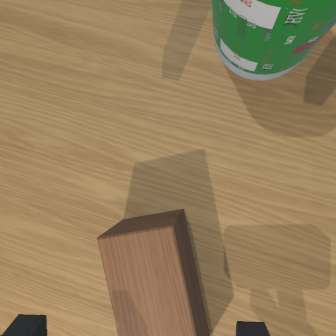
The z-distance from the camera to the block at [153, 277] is 16 cm.
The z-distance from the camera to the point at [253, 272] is 20 cm.
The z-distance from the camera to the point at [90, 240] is 22 cm.
